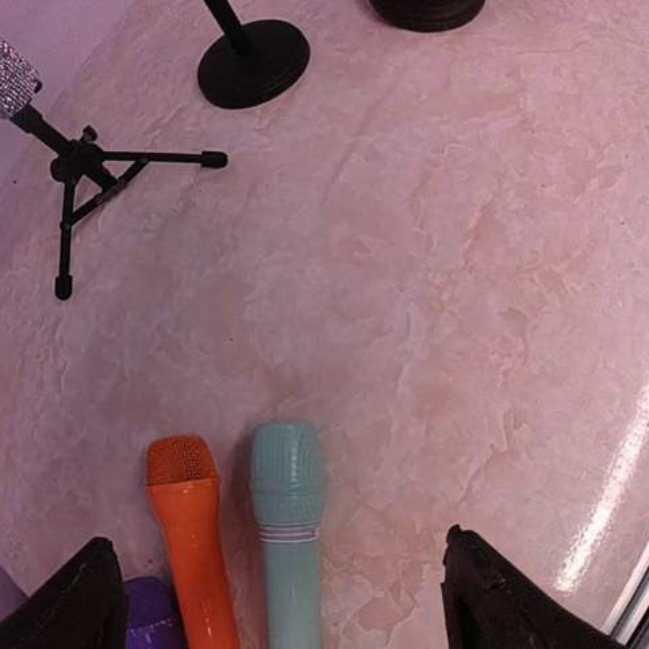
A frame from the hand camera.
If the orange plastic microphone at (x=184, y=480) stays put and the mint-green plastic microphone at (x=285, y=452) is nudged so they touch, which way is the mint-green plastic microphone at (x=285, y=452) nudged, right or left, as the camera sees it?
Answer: Left.
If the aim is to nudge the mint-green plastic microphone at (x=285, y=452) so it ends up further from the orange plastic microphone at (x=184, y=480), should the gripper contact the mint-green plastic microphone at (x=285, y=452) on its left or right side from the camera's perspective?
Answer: Left.
